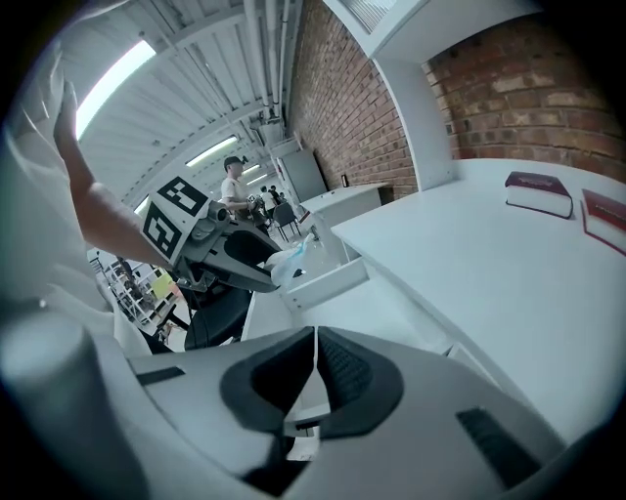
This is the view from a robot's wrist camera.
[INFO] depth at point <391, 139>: 73.2 cm
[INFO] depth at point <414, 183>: 75.6 cm
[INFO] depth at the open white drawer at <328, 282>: 46.0 cm
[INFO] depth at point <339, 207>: 99.5 cm
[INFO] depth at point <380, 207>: 43.4 cm
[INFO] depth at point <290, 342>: 8.3 cm
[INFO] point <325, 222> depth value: 102.0 cm
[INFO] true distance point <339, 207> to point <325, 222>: 14.5 cm
